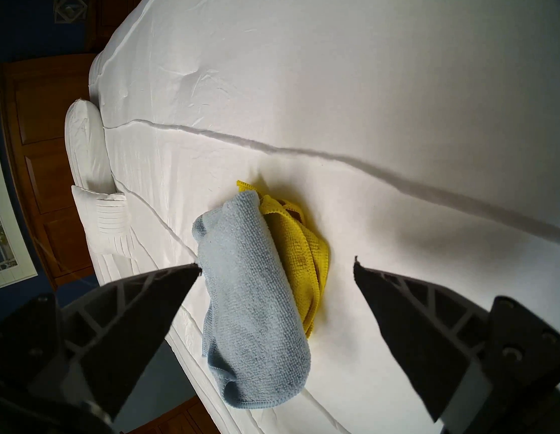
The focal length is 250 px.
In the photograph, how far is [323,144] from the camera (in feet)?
0.501

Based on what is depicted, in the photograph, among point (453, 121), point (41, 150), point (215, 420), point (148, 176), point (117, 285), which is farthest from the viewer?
point (41, 150)

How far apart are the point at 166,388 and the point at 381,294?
2.560 metres

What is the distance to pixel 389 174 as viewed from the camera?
0.411 ft

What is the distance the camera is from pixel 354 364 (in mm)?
171

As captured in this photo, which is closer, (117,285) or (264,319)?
(117,285)

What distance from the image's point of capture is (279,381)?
15.1 cm

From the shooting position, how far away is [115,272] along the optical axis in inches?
47.83

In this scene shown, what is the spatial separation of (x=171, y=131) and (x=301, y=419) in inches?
16.74

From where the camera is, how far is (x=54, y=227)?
1.480 meters

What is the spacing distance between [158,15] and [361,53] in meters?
0.397

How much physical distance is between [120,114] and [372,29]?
75.7 centimetres

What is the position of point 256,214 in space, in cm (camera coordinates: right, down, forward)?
(-1.5, -0.2, 16.2)

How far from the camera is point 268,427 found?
0.346 m

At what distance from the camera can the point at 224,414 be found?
0.617m

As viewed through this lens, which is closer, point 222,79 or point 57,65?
point 222,79

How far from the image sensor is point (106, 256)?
1.162 m

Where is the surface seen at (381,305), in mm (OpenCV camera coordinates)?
(38, 34, 91)

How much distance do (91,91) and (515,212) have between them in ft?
5.156

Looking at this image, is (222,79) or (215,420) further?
(215,420)

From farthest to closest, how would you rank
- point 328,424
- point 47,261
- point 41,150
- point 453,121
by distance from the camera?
1. point 47,261
2. point 41,150
3. point 328,424
4. point 453,121

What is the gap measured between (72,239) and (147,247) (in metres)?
1.365

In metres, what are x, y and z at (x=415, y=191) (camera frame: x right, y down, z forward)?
(0.067, -0.012, 0.117)
